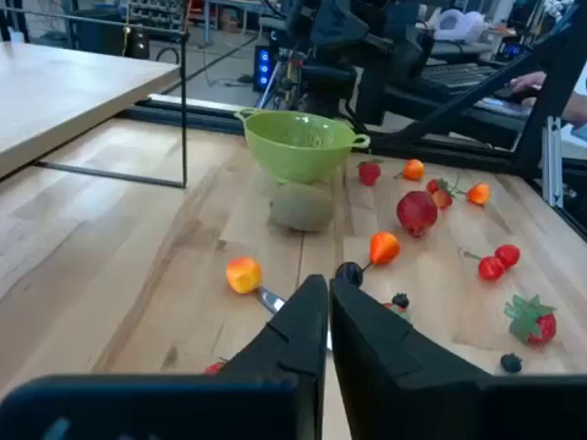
### You're looking through the wrist camera. How would you move to aim straight at the strawberry at (535, 324)? No need to be exact.
192 mm to the right and 135 mm down.

### Check whether the red apple-like ball at (417, 209) lies right of the TCP.
Yes.

### does the brown-green kiwi-like ball at (301, 205) fall within 450 mm of gripper tips
Yes.

